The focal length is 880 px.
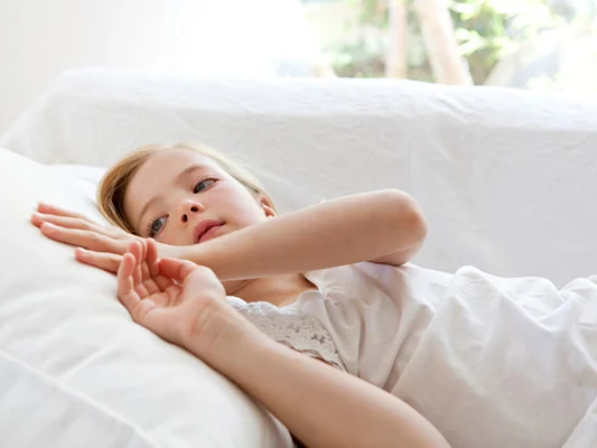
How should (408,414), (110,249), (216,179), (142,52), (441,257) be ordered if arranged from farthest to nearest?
(142,52) → (441,257) → (216,179) → (110,249) → (408,414)

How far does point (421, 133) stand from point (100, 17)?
3.31 ft

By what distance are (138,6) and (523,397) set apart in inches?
69.7

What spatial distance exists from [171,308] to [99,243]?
5.5 inches

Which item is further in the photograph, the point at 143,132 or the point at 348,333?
the point at 143,132

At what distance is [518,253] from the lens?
5.04 feet

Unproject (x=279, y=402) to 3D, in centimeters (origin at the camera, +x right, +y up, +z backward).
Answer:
(-2, -16, -79)

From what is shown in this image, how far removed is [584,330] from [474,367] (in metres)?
0.14

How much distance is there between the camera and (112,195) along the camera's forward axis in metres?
1.25

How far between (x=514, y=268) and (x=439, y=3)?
1783 millimetres

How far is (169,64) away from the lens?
2599 mm

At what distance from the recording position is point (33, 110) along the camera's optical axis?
171 centimetres

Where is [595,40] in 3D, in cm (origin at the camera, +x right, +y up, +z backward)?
(108, 67, -320)

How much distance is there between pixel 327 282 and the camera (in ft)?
3.62

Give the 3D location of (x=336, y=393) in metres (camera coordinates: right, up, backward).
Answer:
(0.03, -0.15, -0.80)

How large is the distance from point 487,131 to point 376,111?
0.20 metres

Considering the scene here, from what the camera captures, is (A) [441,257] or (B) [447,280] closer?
(B) [447,280]

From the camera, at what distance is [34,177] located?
104cm

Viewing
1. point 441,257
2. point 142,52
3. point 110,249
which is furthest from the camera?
point 142,52

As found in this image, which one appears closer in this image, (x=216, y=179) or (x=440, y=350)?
(x=440, y=350)

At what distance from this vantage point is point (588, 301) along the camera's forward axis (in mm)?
1063

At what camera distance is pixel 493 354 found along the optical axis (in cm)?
99

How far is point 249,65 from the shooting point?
3.06 metres
